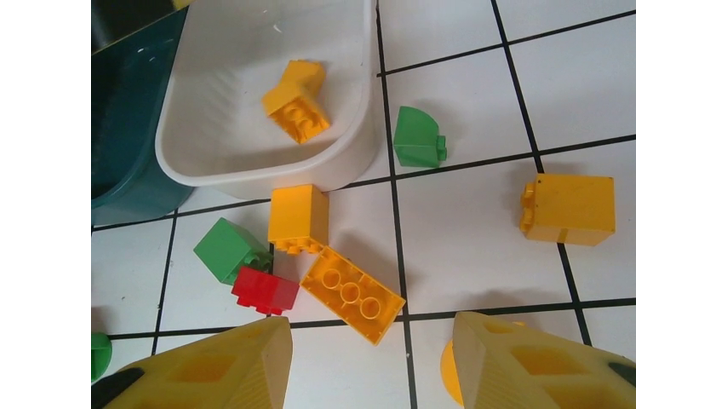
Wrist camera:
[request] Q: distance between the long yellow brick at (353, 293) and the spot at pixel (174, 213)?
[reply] It comes to 19.3 centimetres.
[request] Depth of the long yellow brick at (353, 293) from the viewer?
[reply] 21.3 centimetres from the camera.
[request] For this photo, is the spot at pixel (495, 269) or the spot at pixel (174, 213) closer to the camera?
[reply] The spot at pixel (495, 269) sits closer.
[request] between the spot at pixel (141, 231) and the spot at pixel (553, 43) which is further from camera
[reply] Looks like the spot at pixel (141, 231).
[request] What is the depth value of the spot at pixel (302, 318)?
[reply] I'd say 23.5 centimetres.
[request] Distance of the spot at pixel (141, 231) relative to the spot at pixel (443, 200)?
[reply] The distance is about 27.0 centimetres.
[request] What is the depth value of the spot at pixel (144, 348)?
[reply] That's 26.3 centimetres.
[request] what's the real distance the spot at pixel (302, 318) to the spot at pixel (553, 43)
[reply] About 27.7 centimetres apart.
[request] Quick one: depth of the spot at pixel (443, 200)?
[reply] Roughly 23.6 centimetres.
